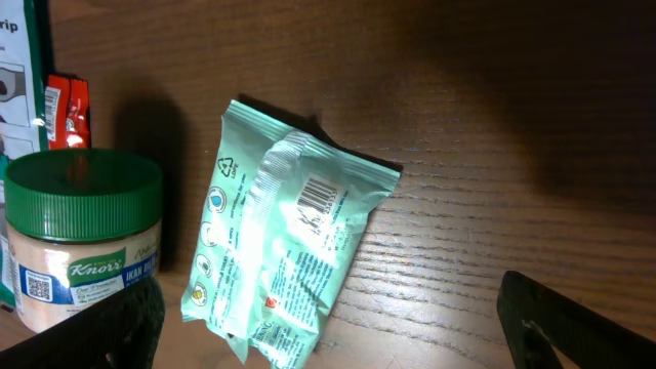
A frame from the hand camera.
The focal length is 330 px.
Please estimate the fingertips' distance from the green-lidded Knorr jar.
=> Approximately 12.3 centimeters.
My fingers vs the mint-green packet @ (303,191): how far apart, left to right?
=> 0.9 centimeters to the left.
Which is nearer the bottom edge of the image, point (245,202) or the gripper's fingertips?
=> The gripper's fingertips.
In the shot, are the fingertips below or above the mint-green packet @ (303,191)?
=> Below.
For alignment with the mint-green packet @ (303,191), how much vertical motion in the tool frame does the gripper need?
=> 0.9 centimeters up.
